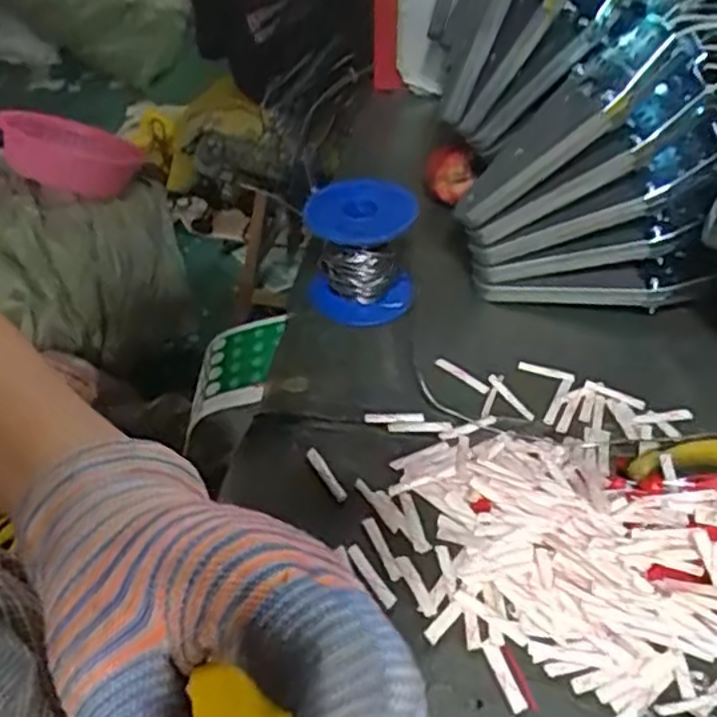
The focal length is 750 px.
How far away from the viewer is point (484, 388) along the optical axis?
400 millimetres

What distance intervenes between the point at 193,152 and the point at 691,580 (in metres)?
1.065

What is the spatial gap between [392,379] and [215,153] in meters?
0.866

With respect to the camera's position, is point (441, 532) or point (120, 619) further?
point (441, 532)

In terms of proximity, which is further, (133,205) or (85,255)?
(133,205)

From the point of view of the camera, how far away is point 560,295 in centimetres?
44.7

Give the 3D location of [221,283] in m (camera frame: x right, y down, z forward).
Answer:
(-0.321, -0.177, 1.771)

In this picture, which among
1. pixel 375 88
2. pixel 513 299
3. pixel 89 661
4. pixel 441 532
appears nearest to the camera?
pixel 89 661

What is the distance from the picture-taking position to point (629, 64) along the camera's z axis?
0.415 meters

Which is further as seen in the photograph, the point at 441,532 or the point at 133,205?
the point at 133,205

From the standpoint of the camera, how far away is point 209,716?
176 millimetres

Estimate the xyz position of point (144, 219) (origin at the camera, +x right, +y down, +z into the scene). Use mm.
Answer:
(-488, -318, 1717)

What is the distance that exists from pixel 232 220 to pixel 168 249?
0.225 meters

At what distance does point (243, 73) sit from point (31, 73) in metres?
1.522

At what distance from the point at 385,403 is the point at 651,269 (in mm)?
174

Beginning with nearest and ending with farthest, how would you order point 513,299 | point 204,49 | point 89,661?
point 89,661, point 513,299, point 204,49

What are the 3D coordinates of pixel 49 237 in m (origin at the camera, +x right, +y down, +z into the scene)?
(-0.603, -0.236, 1.473)

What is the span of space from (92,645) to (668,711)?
20.8cm

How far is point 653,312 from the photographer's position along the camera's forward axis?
0.444 meters

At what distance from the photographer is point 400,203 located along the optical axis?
16.60 inches

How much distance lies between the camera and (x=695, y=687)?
0.280 m

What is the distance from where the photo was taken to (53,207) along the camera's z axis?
1.548m

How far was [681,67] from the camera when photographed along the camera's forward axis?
0.411m
